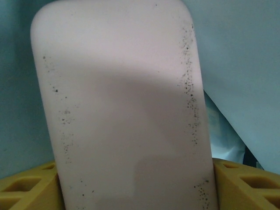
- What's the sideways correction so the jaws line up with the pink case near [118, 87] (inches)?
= 0.3 left
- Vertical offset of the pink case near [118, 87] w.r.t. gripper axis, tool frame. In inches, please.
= 1.9 up
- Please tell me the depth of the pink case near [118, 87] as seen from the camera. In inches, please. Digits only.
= 2.6
